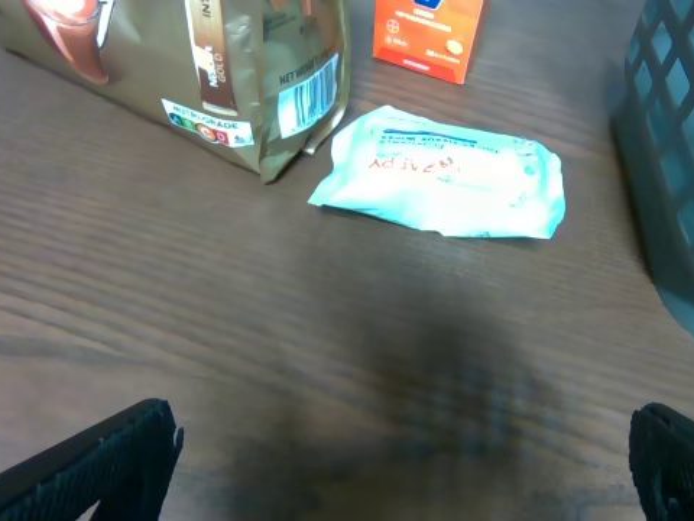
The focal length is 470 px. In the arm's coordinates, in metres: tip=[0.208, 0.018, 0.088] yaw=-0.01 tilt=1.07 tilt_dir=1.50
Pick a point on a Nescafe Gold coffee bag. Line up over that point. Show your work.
Nescafe Gold coffee bag: pixel (227, 67)
Spot straight below the gripper: (369, 501)
Gap right in the image ≈ -0.073 m
Gap up in the image ≈ 0.153 m
Image right, in the arm's axes = (cos(yaw), sin(yaw)) = (cos(-0.01), sin(-0.01)) = (1.000, -0.010)
Image up, in the arm's axes = (-sin(yaw), cos(yaw)) = (0.010, 1.000)
Move = gap right × image right + gap up × image up = -0.073 × (1.000, -0.010) + 0.153 × (0.010, 1.000) = (-0.071, 0.154) m
Target = tip + move = (0.208, 0.018) + (-0.071, 0.154) = (0.137, 0.172) m
Length of the move = √((-0.071)² + 0.154²) = 0.170 m
Already lined up (within 0.02 m)? 0.170 ≥ 0.02, so no
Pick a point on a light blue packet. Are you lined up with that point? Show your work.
Light blue packet: pixel (459, 181)
Spot straight below the gripper: (369, 501)
Gap right in the image ≈ 0.036 m
Gap up in the image ≈ 0.139 m
Image right, in the arm's axes = (cos(yaw), sin(yaw)) = (cos(-0.01), sin(-0.01)) = (1.000, -0.010)
Image up, in the arm's axes = (-sin(yaw), cos(yaw)) = (0.010, 1.000)
Move = gap right × image right + gap up × image up = 0.036 × (1.000, -0.010) + 0.139 × (0.010, 1.000) = (0.037, 0.139) m
Target = tip + move = (0.208, 0.018) + (0.037, 0.139) = (0.245, 0.157) m
Length of the move = √(0.037² + 0.139²) = 0.144 m
Lined up (within 0.02 m)? 0.144 ≥ 0.02, so no
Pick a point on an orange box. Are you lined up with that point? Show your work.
Orange box: pixel (425, 29)
Spot straight below the gripper: (369, 501)
Gap right in the image ≈ 0.021 m
Gap up in the image ≈ 0.268 m
Image right, in the arm's axes = (cos(yaw), sin(yaw)) = (cos(-0.01), sin(-0.01)) = (1.000, -0.010)
Image up, in the arm's axes = (-sin(yaw), cos(yaw)) = (0.010, 1.000)
Move = gap right × image right + gap up × image up = 0.021 × (1.000, -0.010) + 0.268 × (0.010, 1.000) = (0.024, 0.268) m
Target = tip + move = (0.208, 0.018) + (0.024, 0.268) = (0.232, 0.286) m
Length of the move = √(0.024² + 0.268²) = 0.269 m
Lined up (within 0.02 m)? 0.269 ≥ 0.02, so no
